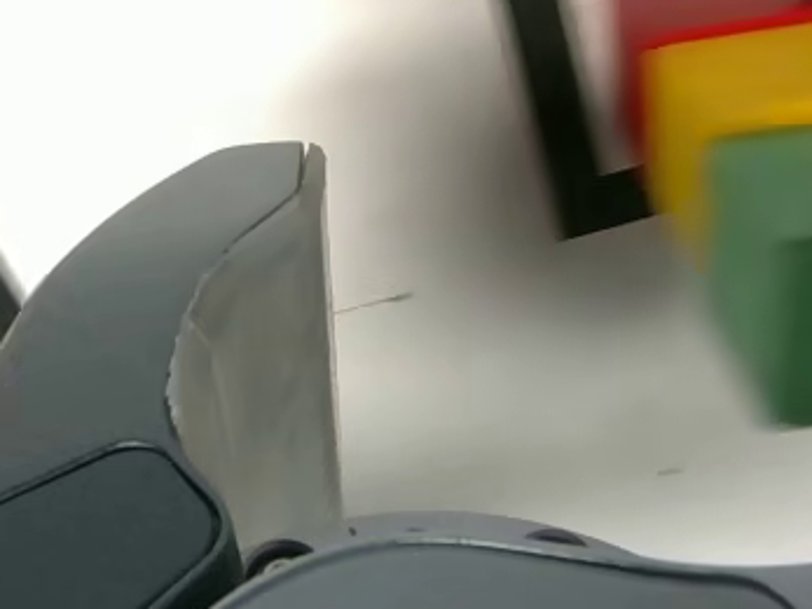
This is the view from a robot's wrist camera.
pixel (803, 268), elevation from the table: 5 in
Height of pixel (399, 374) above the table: 0 in
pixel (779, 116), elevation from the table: 3 in
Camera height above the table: 10 in
